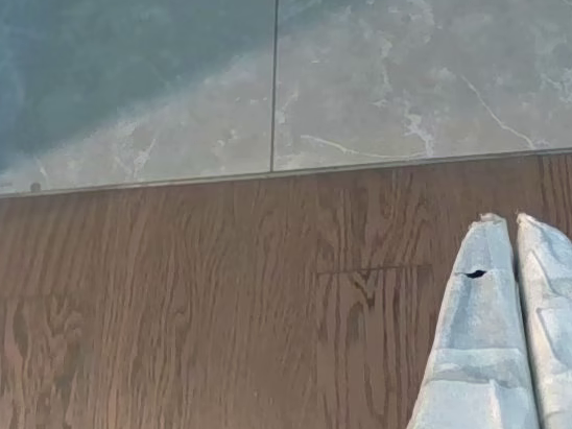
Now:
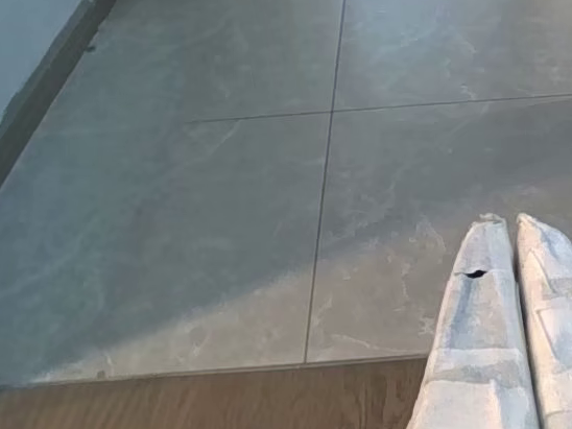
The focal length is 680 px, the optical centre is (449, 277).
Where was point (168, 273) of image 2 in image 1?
[97, 56]
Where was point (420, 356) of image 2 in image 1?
[406, 164]
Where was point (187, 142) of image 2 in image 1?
out of view
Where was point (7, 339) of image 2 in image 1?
out of view
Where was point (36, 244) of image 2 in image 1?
out of view
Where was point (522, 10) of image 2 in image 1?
out of view
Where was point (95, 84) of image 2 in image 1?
out of view
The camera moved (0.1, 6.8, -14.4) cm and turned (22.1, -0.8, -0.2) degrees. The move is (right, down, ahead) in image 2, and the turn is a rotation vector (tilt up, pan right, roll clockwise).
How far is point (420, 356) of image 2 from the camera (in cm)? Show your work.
Match in image 1: (406, 164)
Lens distortion: small
With the camera's turn undone = (406, 164) rotated by (-22.1, 0.8, 0.2) degrees = (415, 430)
Disparity in y = 430 - 356 = 74 px
Pixels from centre = 430 - 277 = 153 px
Depth = (focal length * move down - pixels from centre * move ahead) / disparity = (680 * 6.8 - 153 * (-14.4)) / 74 = (4624 - (-2203.2)) / 74 = 6827.2 / 74 = 92.3 cm
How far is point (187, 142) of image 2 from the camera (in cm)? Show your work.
Match in image 1: out of view, so can't triangulate
Estimated depth ≈ 130.6 cm
